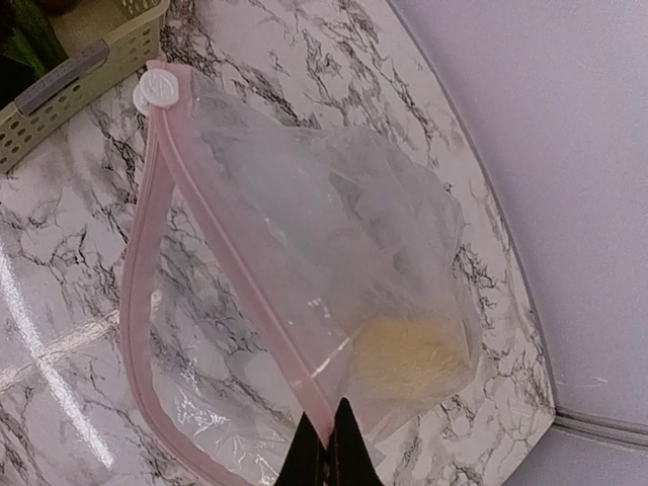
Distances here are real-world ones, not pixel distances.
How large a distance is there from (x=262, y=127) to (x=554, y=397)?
61.9 cm

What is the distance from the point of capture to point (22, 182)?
233 millimetres

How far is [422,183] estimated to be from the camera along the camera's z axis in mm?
383

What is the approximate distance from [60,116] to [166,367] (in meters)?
0.236

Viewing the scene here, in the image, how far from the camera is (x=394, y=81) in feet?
1.295

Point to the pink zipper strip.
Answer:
(237,258)

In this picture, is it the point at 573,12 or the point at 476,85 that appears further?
the point at 476,85

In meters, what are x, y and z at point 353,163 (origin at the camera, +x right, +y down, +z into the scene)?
(0.039, -0.078, 0.349)

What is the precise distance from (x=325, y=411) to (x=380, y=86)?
38.5cm

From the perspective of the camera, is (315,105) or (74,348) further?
(315,105)

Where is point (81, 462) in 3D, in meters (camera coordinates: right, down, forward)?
(-0.212, 0.201, 0.222)

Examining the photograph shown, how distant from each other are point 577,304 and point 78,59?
62.8cm

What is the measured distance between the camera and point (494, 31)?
342 millimetres

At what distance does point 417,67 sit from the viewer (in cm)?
41.5

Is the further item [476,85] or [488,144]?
[488,144]

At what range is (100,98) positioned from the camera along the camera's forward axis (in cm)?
26.7

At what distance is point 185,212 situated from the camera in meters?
0.290

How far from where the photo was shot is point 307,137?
1.107ft
